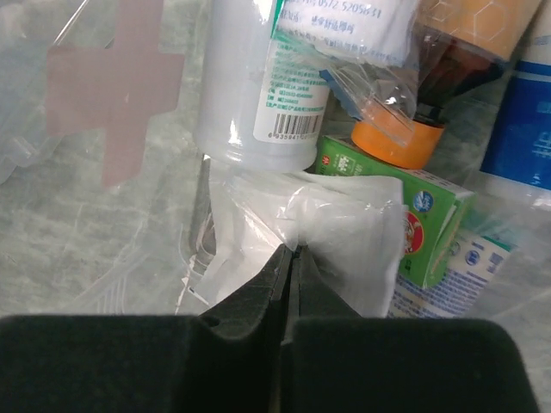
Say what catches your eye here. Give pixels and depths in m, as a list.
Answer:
- white bottle (263, 85): 0.119 m
- orange-capped brown bottle (405, 138): 0.119 m
- white wrapped packet (342, 242): 0.127 m
- red cross (118, 103): 0.176 m
- green box (418, 215): 0.121 m

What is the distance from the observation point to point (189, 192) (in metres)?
0.188

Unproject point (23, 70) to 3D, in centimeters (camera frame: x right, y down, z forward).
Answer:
(-11.7, -6.4, 18.3)

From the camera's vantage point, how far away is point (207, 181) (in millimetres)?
183

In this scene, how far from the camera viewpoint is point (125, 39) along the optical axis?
16.5cm

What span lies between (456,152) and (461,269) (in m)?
0.049

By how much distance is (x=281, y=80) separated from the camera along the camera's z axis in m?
0.118

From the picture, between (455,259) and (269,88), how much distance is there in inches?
3.50

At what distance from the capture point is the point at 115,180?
7.68 inches

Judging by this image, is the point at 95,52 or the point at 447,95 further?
the point at 95,52

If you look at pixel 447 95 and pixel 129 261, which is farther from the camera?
pixel 129 261

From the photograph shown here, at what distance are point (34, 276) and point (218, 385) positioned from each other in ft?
0.791

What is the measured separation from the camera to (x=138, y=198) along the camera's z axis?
197 millimetres

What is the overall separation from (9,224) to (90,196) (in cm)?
6.1

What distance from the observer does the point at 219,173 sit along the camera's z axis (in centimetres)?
15.7

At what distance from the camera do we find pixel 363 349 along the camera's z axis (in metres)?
0.031

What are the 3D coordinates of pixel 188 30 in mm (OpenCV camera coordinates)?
(-36, -73, 157)

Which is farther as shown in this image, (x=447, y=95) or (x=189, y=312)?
(x=189, y=312)
